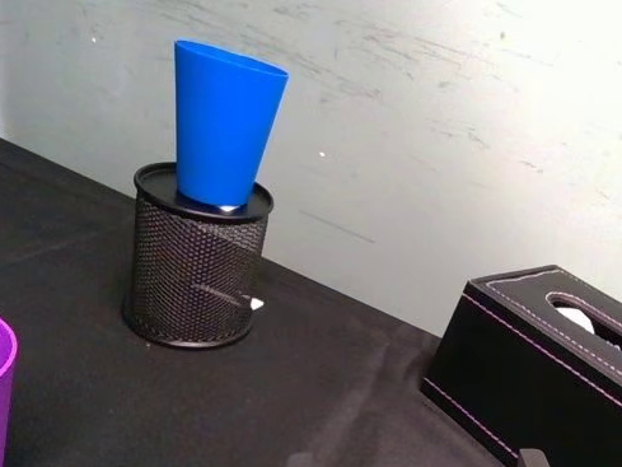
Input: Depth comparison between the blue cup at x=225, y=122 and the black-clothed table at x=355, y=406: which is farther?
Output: the black-clothed table
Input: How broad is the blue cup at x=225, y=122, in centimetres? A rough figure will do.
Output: 5cm
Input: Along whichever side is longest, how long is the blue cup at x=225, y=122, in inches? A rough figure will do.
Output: 4in
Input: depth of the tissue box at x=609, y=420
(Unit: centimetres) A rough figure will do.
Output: 28cm
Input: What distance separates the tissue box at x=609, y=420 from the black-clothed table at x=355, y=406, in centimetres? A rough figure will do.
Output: 15cm
